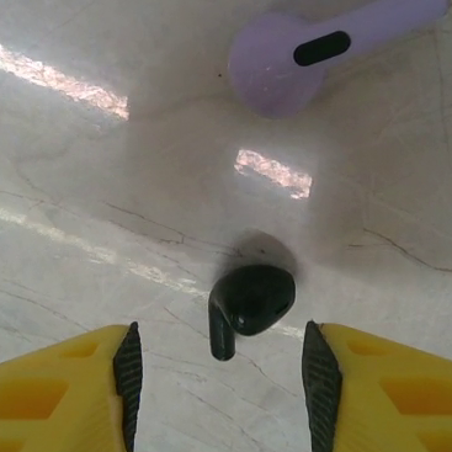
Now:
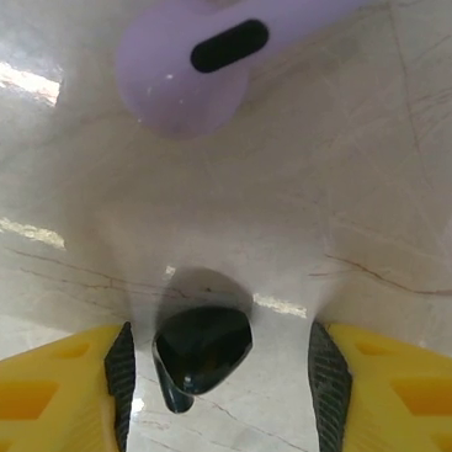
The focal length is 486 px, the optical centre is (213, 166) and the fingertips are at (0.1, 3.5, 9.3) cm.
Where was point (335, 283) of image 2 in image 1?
[369, 255]
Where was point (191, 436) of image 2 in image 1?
[224, 391]
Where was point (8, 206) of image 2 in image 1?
[111, 165]
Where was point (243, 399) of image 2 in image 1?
[276, 357]
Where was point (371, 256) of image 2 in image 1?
[400, 233]
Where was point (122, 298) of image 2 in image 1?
[189, 253]
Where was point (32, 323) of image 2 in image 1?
[108, 270]
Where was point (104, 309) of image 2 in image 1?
[171, 262]
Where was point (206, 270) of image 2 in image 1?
[263, 234]
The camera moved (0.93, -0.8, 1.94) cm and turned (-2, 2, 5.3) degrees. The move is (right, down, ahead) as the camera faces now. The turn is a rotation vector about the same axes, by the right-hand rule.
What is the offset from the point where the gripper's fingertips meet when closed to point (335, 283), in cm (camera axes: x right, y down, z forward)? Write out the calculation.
Match in image 1: (369, 255)
Lens distortion: small
With the camera's turn undone = (369, 255) rotated by (2, -2, -5.3) degrees = (356, 223)
Parallax in y = 223 - 283 = -60 px
Pixels from centre = 223 - 166 = 57 px
Depth = (focal length * move down - pixels from centre * move ahead) / parallax = (486 * (-0.8) - 57 * 1.94) / (-60) = (-388.8 - 110.58) / (-60) = -499.38 / (-60) = 8.3 cm
Right of the camera = (x - centre x) * depth / focal length = (335 - 213) * 8.3 / 486 = 2.1 cm
Down from the camera = (y - centre y) * depth / focal length = (283 - 166) * 8.3 / 486 = 2.0 cm
From the fingertips = (right, down, depth) - fingertips = (2.1, 2.0, 8.3) - (0.1, 3.5, 9.3) = (2.0, -1.5, -1.0) cm
Between the fingers? maybe
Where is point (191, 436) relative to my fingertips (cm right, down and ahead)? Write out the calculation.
Match in image 1: (224, 391)
Lens distortion: small
With the camera's turn undone = (224, 391) rotated by (2, -2, -5.3) degrees = (227, 369)
Parallax in y = 369 - 436 = -67 px
Pixels from centre = 369 - 166 = 203 px
Depth = (focal length * move down - pixels from centre * move ahead) / parallax = (486 * (-0.8) - 203 * 1.94) / (-67) = (-388.8 - 393.82) / (-67) = -782.62 / (-67) = 11.7 cm
Right of the camera = (x - centre x) * depth / focal length = (191 - 213) * 11.7 / 486 = -0.5 cm
Down from the camera = (y - centre y) * depth / focal length = (436 - 166) * 11.7 / 486 = 6.5 cm
From the fingertips = (right, down, depth) - fingertips = (-0.5, 6.5, 11.7) - (0.1, 3.5, 9.3) = (-0.6, 3.0, 2.4) cm
Between the fingers? no
